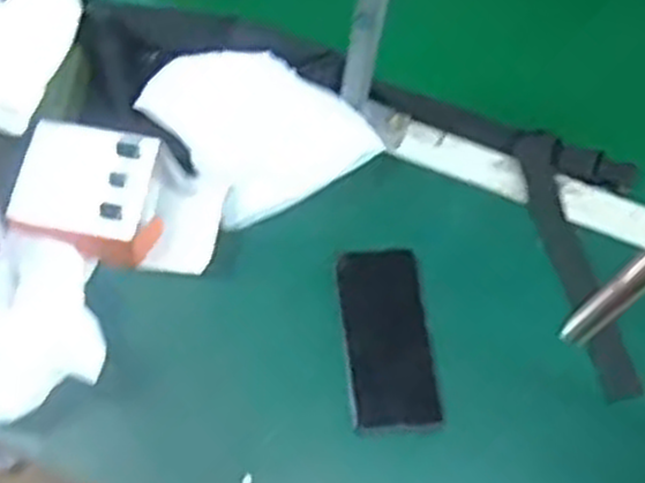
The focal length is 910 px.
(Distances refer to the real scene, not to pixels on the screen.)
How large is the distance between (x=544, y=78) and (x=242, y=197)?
0.470 metres

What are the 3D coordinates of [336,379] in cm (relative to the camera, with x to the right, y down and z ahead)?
(1.0, 11.6, 77.1)

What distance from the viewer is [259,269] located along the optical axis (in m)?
0.796

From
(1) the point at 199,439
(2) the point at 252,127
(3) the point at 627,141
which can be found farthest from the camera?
(3) the point at 627,141

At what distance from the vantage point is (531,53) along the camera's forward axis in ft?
3.673

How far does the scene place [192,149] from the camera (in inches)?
32.65

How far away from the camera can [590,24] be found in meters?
1.095

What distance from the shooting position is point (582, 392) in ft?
2.593

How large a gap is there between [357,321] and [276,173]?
159mm

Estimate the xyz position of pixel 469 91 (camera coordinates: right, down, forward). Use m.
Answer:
(0.179, -0.186, 1.140)

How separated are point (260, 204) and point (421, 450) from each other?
261 millimetres

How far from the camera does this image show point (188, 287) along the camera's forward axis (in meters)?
0.778

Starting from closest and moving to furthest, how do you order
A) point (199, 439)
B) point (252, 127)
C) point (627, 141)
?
point (199, 439) → point (252, 127) → point (627, 141)

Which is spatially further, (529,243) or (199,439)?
(529,243)

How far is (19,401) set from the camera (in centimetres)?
70.9

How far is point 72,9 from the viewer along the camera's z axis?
801 mm

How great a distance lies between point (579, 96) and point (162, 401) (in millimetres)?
661

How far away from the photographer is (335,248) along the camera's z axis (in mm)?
809

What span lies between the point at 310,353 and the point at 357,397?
0.172ft

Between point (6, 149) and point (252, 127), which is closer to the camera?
point (6, 149)

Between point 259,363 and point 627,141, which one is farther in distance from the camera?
point 627,141

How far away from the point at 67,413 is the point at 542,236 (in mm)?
450

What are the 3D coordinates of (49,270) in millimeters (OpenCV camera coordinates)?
(-225, 24, 729)
